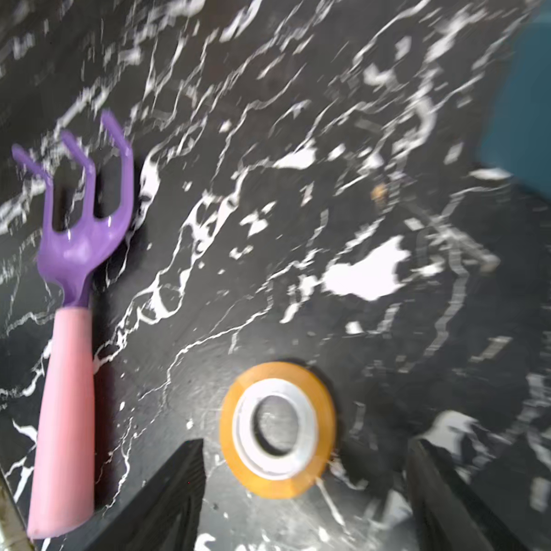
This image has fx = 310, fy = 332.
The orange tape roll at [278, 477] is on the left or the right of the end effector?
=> Left
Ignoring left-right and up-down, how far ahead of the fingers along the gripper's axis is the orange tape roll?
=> ~22 mm
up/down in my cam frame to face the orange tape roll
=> Down
